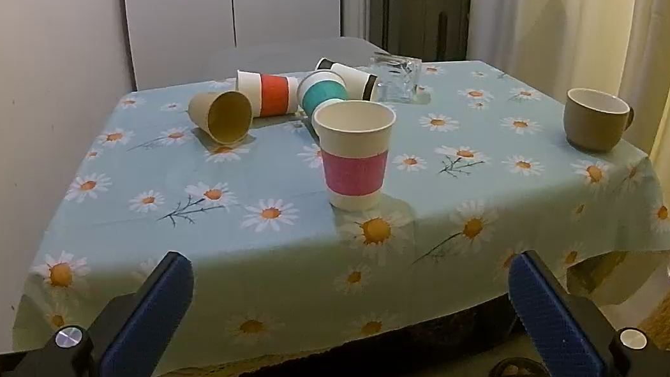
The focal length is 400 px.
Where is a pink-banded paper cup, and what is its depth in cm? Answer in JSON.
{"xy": [352, 129], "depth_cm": 36.1}
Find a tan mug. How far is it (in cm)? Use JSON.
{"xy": [597, 118], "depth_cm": 45.6}
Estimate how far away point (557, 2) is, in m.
1.11
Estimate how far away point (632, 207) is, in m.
0.48
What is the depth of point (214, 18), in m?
1.65
